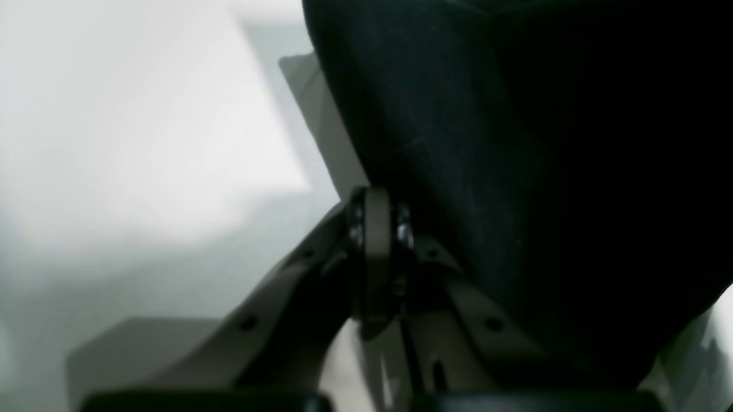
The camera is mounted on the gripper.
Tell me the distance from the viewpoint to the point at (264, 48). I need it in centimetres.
11.8 cm

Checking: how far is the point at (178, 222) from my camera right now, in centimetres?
10.6 cm

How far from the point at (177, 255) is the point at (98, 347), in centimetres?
3.7 cm

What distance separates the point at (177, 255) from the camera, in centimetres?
10.5 cm

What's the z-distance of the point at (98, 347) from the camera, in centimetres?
9.8 cm

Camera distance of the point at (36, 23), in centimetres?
10.2 cm

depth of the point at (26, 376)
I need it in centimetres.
9.3 cm

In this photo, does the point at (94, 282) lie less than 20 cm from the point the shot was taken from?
Yep

